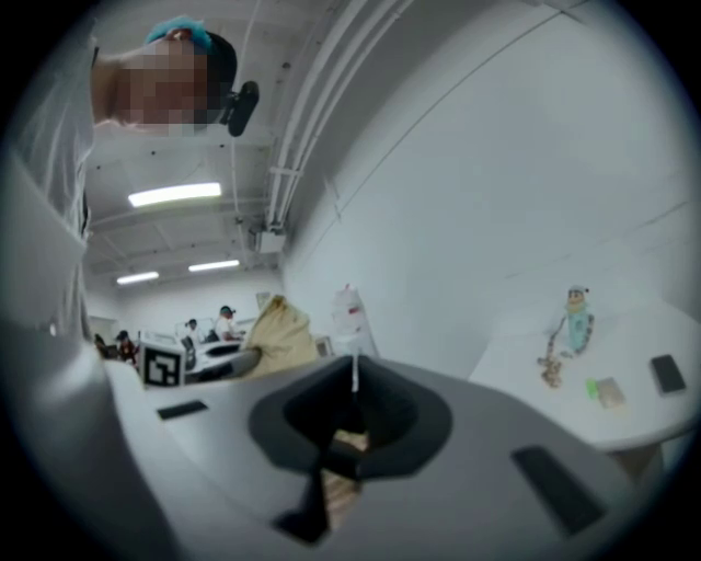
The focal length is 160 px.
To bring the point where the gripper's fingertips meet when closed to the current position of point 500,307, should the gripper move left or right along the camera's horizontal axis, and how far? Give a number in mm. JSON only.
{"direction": "right", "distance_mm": 746}

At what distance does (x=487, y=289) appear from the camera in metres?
0.72

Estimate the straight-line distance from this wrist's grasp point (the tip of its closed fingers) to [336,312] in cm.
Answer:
148.6

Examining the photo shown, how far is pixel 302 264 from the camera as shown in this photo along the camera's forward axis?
309.0cm

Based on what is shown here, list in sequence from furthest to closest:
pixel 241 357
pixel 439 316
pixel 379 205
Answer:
pixel 379 205 > pixel 439 316 > pixel 241 357

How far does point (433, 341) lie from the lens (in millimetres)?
1037

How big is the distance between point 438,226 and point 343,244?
43.21 inches

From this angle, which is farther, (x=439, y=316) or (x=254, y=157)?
(x=254, y=157)

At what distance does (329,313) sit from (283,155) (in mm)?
2069

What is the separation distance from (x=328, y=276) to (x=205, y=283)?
4382mm

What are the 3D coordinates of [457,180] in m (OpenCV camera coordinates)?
(0.566, -0.533, 0.746)

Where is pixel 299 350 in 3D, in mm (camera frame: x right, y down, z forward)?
(-108, 144, 304)

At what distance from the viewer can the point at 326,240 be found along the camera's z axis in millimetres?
2116

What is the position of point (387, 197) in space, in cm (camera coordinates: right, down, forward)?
(25.4, -61.1, 118.7)

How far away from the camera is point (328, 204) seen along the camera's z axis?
6.412ft

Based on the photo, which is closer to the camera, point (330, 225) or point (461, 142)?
point (461, 142)

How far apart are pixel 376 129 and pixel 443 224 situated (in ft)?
3.37

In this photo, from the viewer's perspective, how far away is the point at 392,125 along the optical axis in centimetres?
98.8

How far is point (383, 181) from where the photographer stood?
46.52 inches

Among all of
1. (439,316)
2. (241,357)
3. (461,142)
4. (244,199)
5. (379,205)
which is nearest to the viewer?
(241,357)

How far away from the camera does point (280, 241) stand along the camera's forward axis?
3367mm

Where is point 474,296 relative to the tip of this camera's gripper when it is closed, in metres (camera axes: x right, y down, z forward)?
(0.663, 0.050, 0.675)

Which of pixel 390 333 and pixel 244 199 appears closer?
pixel 390 333

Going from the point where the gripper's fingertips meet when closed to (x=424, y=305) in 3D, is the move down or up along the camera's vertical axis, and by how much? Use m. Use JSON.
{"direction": "down", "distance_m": 0.136}

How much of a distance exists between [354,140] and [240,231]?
2.52 meters

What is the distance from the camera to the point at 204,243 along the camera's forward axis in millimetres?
3218

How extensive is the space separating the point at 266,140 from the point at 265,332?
271.1cm
